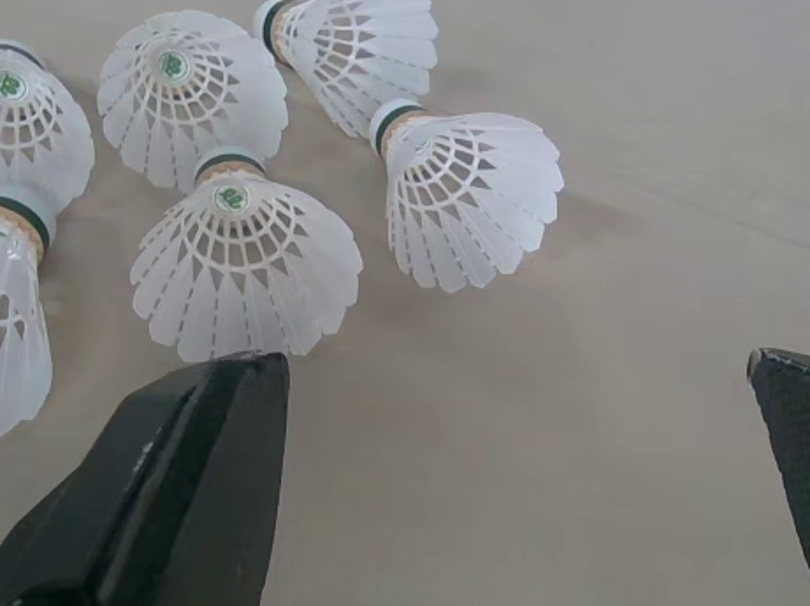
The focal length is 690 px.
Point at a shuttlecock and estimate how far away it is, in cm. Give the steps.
Position in the image: (192, 86)
Opposite edges: (106, 132), (272, 60)
Span in pixels = √((272 - 106)² + (132 - 60)²) = 181 px
True span ≈ 6.4 cm
Distance from the camera = focal length × true span / span in pixels = 690 × 6.4 / 181 = 24.4 cm
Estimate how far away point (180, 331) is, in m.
0.20
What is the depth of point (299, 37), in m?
0.27
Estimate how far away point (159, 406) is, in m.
0.07
